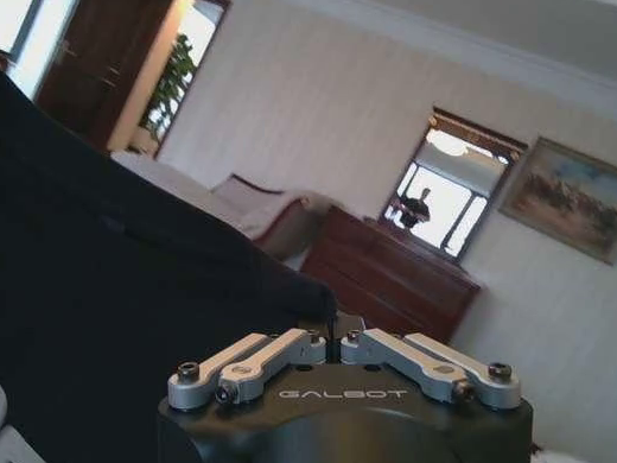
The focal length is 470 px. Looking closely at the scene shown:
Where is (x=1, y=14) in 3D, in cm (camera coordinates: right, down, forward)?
(-270.7, -191.4, 398.2)

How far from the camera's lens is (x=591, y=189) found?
3118 mm

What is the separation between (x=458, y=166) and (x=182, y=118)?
2.690 meters

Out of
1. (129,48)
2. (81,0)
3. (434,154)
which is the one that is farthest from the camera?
(129,48)

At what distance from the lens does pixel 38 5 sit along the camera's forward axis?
4.153 m

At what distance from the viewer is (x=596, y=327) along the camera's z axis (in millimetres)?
3076

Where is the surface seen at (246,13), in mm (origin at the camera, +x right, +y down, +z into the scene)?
(-590, -2066, 4324)

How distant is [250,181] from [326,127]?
84.3 cm

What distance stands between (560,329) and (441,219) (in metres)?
1.085

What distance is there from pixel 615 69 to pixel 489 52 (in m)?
0.848

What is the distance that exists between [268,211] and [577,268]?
2.186 metres

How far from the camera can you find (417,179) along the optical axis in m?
3.558

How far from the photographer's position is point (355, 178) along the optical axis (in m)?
3.803

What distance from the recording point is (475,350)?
130.66 inches

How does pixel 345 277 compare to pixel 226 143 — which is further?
pixel 226 143

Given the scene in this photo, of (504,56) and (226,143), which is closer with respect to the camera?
(504,56)

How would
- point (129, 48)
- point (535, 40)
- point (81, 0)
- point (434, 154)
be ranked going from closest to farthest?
point (535, 40)
point (434, 154)
point (81, 0)
point (129, 48)

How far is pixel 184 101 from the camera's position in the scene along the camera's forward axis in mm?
4512

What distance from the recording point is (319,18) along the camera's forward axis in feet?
13.153

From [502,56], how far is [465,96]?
1.253ft

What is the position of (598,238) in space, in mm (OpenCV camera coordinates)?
(1930, 43, 3092)

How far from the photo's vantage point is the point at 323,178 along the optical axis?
3917 mm

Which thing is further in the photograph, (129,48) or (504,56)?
(129,48)
